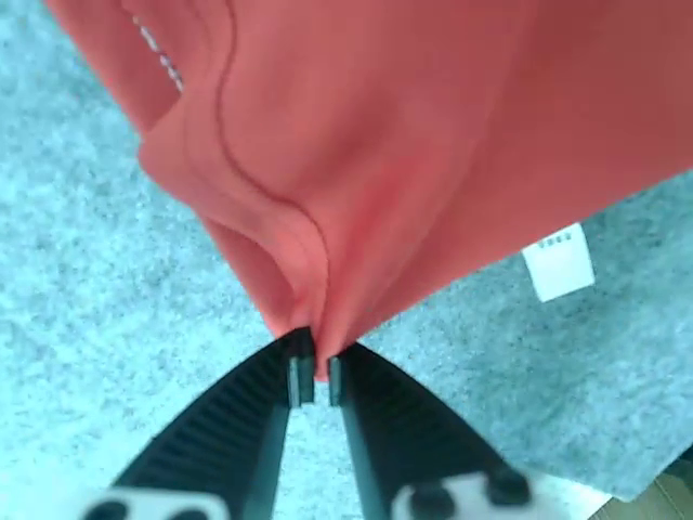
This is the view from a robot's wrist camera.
Prompt: Can you tell if the white tag @ column 559, row 260 is closer to the camera than the red shirt @ column 357, row 141?
Response: No

Prompt: At what distance from the camera does the point at column 34, row 92 appear?
Response: 95 mm

Prompt: Along the viewing direction, how far away is the point at column 649, row 445?
Response: 235 mm

Prompt: What's the z-distance of the point at column 37, row 492 from the camera?
Response: 176 mm

Prompt: The point at column 114, row 473 or the point at column 360, row 216, which one's closer?
Response: The point at column 360, row 216

Prompt: Work out how far the point at column 18, row 142 is from the camera's viewpoint.
Response: 100 mm

Prompt: Is the camera more than 69 mm away from the point at column 408, row 421?
Response: Yes

